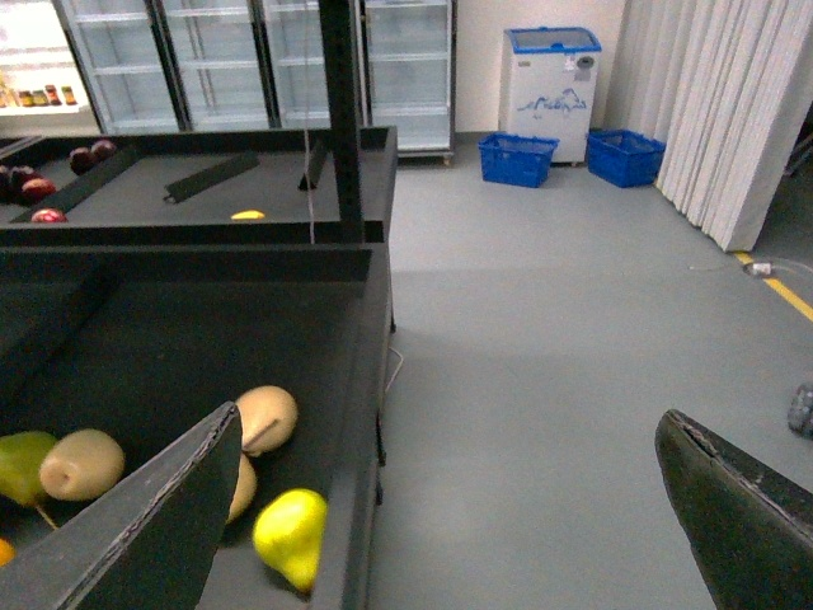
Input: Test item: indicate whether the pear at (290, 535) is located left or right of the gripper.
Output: Left.
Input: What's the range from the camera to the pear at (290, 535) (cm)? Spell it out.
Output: Forty-five centimetres.
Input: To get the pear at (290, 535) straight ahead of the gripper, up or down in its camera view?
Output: Down.
